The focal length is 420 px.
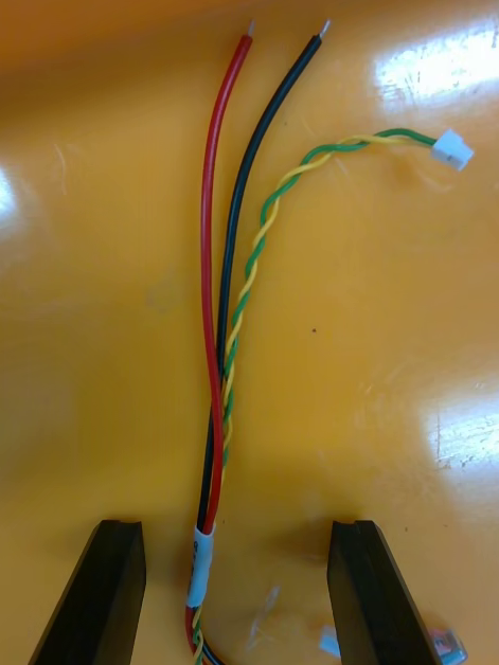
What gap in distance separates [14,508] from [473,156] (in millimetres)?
127

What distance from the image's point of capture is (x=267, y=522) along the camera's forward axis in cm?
10.5

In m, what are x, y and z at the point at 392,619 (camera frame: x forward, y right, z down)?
(0.076, 0.026, 0.052)

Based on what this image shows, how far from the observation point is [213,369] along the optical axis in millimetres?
86

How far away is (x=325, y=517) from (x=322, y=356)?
44mm

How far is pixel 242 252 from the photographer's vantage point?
0.08m

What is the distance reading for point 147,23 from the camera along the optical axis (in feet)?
0.23

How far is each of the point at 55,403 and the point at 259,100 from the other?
0.245 feet

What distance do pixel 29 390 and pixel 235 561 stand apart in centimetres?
6.7

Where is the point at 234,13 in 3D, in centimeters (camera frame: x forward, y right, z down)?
(6.9, -0.3, -5.4)

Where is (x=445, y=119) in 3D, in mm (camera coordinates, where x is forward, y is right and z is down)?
(77, 36, -39)

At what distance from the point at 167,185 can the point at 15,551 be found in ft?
0.32

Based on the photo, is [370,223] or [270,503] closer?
[370,223]

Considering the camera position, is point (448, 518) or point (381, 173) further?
point (448, 518)

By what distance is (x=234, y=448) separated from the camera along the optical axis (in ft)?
0.32

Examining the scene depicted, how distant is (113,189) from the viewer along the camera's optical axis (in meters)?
0.08

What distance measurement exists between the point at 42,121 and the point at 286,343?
6.2cm

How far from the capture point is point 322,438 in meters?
0.10

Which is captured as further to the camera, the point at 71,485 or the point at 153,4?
the point at 71,485

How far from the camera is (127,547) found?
0.09 m

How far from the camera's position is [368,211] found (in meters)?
0.08
